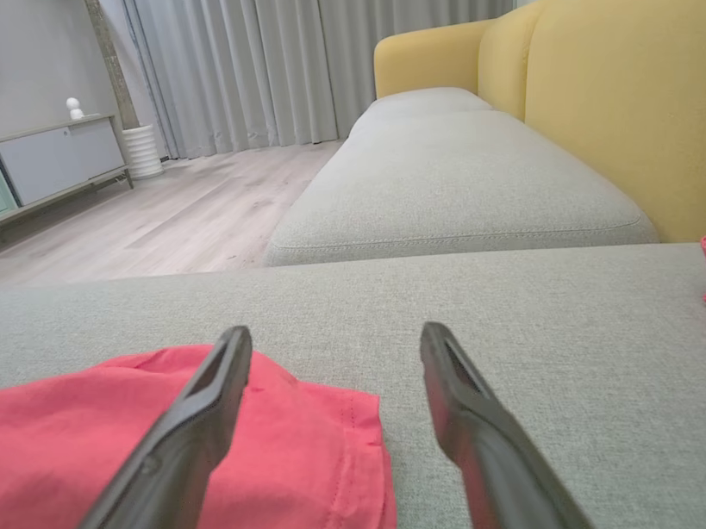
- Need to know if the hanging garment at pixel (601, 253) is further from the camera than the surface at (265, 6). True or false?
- I don't see any hanging garment in this image.
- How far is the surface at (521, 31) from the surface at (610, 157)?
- Best guess: 39.6 inches.
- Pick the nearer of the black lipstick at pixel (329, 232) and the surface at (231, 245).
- The camera can't see the black lipstick from here.
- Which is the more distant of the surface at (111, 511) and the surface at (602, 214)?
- Looks like the surface at (602, 214).
